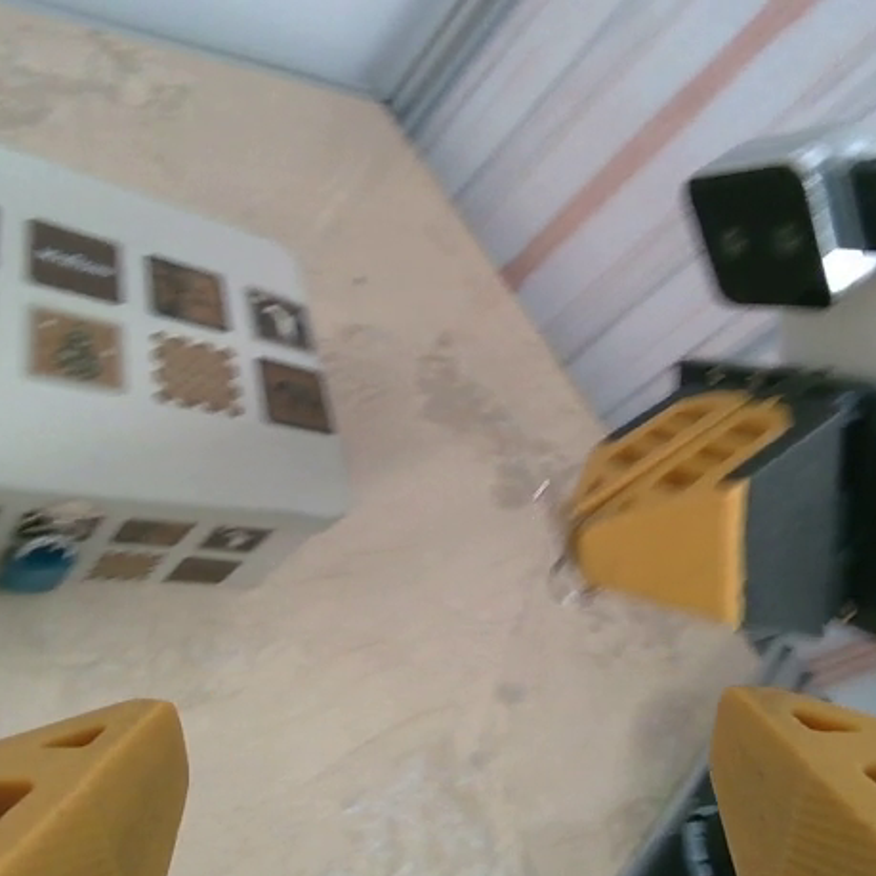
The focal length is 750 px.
The Euclidean distance from the gripper fingertips to the white box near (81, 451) is 9 in.
Only counting the approach direction, the small blue padlock is forward of the fingertip plane by 7 in.
For alignment with the small blue padlock, the direction of travel is left.
